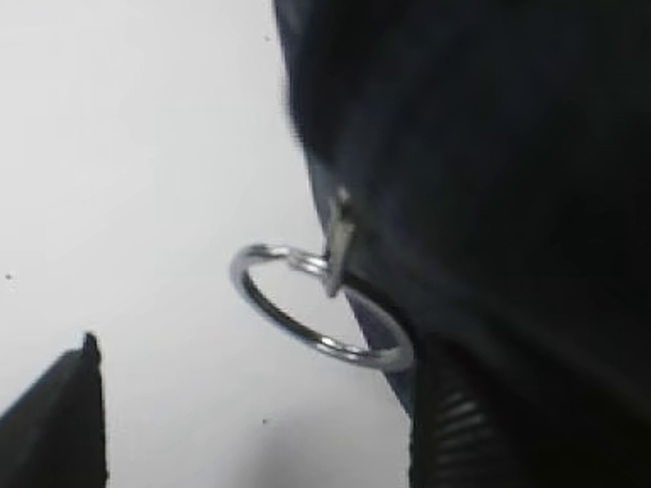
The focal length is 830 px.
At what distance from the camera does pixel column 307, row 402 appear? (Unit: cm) 18.7 cm
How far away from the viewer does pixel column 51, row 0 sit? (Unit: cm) 25.0 cm
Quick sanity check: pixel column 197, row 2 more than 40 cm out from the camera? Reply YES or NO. NO
